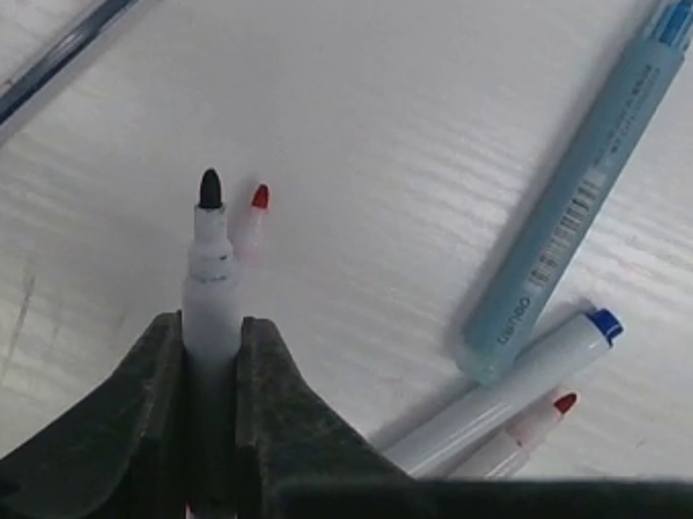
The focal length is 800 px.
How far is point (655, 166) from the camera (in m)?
0.174
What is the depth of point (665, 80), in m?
0.166
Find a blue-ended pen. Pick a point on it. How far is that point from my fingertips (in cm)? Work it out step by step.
Where the fingertips would meet: pixel (217, 329), depth ≈ 14.9 cm
Blue-ended pen: pixel (518, 293), depth ≈ 17.3 cm
Forward = object depth − fingertip depth = 17.3 − 14.9 = 2.4 cm
Right of the fingertips ≈ 6.4 cm
Down from the fingertips ≈ -0.5 cm
Straight-line distance = √(forward² + right² + down²) = √(2.4² + 6.4² + (-0.5)²) = 6.9 cm
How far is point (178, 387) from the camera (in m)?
0.123
